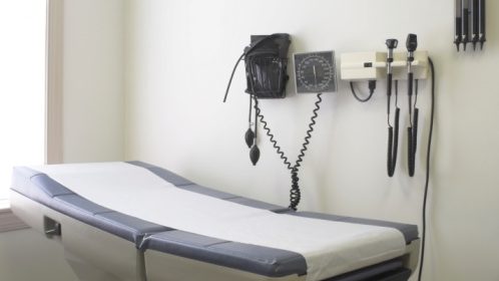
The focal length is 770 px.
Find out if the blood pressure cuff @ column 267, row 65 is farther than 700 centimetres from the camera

No

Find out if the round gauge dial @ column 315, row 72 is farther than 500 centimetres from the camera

No

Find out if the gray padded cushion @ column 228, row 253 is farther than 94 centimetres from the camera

Yes

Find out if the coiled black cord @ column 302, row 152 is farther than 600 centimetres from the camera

No

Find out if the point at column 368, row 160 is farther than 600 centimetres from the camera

No

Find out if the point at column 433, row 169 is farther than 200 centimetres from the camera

Yes

